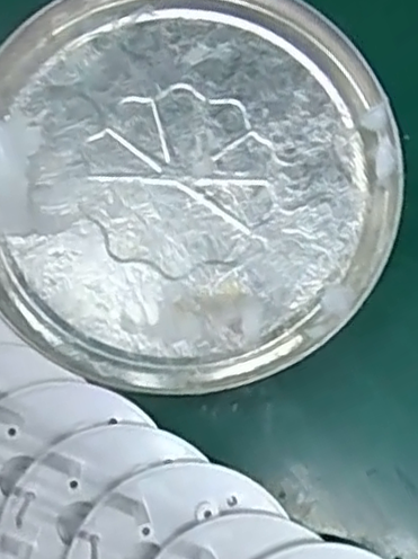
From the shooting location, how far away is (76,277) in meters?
0.214

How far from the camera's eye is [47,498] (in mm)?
190

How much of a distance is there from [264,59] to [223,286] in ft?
0.242

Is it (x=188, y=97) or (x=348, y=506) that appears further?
(x=188, y=97)

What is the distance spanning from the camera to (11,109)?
221mm

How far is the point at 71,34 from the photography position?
22.9 cm

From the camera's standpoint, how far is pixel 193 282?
21.4 centimetres

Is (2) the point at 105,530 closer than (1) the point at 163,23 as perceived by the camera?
Yes

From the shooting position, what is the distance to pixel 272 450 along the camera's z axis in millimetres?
198

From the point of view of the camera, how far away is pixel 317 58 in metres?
0.227

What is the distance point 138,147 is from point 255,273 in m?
0.053

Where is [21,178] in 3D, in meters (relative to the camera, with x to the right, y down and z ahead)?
(-0.054, -0.029, 0.211)

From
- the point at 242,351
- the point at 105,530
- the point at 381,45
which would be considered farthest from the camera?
the point at 381,45

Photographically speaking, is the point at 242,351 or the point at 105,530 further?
the point at 242,351

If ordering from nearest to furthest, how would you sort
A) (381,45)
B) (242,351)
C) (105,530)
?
(105,530) → (242,351) → (381,45)

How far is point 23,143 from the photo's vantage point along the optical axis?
0.214 m

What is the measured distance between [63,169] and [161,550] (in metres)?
0.112

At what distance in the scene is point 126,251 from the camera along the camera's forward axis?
21.7 centimetres

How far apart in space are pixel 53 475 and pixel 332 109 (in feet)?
0.438

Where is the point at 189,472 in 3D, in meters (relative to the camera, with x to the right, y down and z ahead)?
(-0.005, 0.051, 0.193)

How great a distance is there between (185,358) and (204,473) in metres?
0.033

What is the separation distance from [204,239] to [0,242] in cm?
6.0

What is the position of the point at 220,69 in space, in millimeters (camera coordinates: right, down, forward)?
(3, -66, 227)
